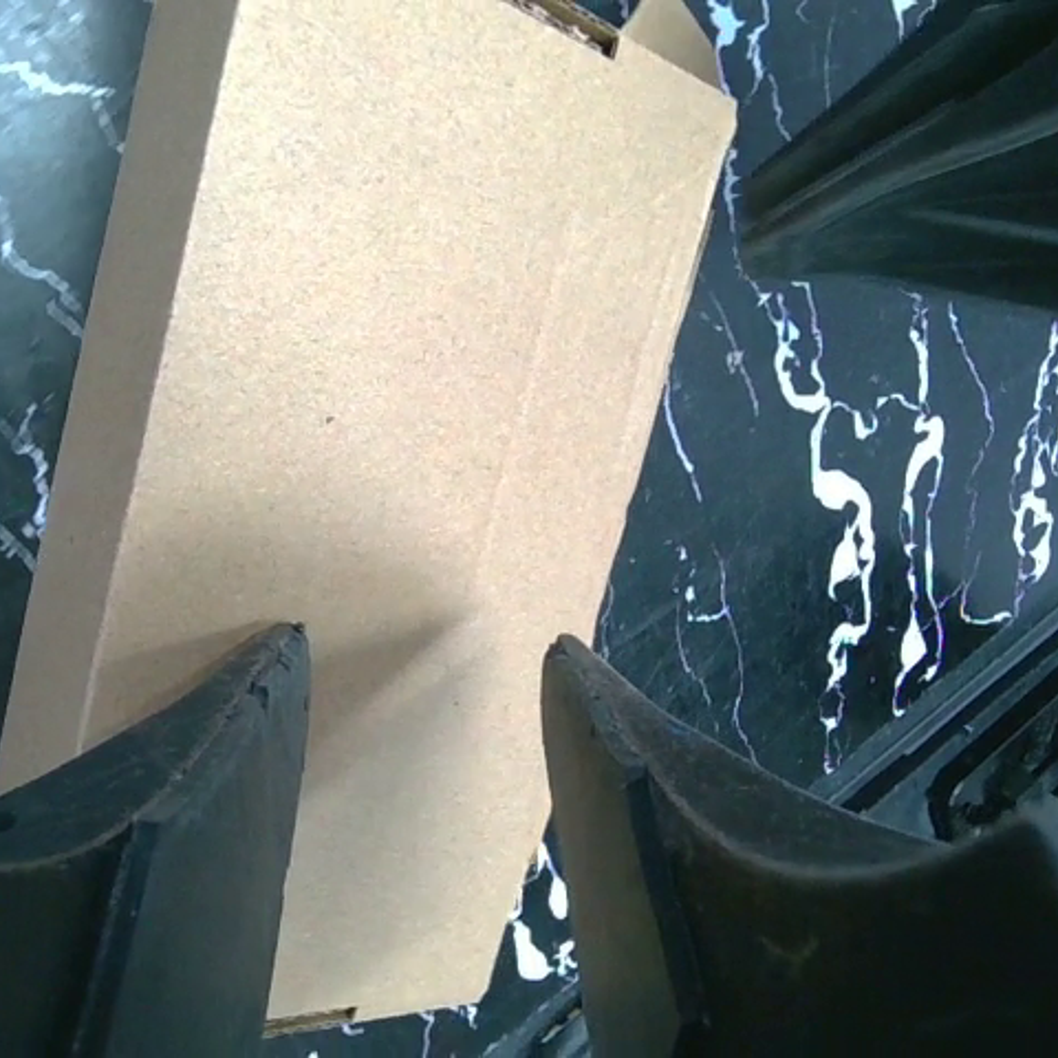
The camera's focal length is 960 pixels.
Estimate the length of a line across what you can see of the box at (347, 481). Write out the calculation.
Actual size ~ 9.8 cm
Opposite edges: (66, 422), (618, 539)
Size in pixels = sqrt((618 - 66)**2 + (539 - 422)**2) = 564 px
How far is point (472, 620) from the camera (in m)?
0.167
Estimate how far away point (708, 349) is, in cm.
25.1
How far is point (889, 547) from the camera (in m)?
0.317
